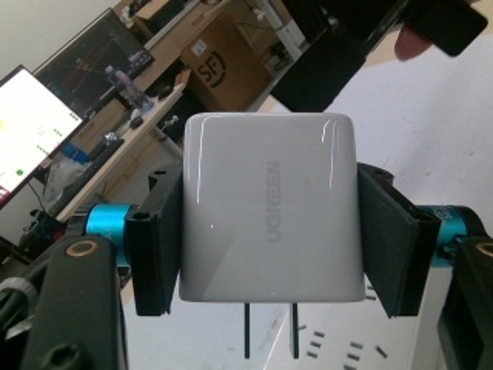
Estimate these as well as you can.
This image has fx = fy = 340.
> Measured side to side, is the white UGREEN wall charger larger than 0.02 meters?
Yes
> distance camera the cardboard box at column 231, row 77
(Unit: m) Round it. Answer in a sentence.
It's roughly 2.6 meters from the lens.
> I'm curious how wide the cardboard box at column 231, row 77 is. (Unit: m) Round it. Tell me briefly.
Somewhere near 0.7 meters.
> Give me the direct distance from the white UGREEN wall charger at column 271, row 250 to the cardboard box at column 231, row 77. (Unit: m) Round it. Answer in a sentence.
They're about 2.7 meters apart.
